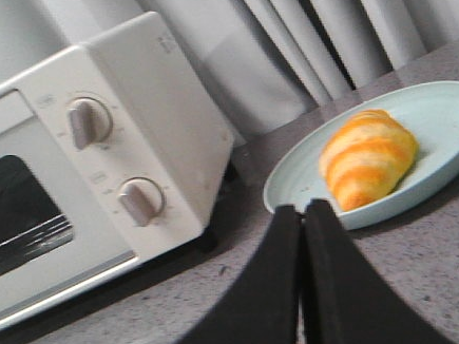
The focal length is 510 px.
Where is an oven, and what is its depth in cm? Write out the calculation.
Pixel: (81, 164)
Edges: (10, 78), (116, 276)
Apparent size = sqrt((116 - 10)^2 + (276 - 78)^2) = 225 px
Physical size ≈ 17.8 cm
Depth = focal length * physical size / apparent size = 510 * 17.8 / 225 = 40.3 cm
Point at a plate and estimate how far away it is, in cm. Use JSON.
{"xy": [448, 121], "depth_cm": 44.5}
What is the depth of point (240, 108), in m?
0.701
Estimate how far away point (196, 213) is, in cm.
42.4
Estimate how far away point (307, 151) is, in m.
0.505
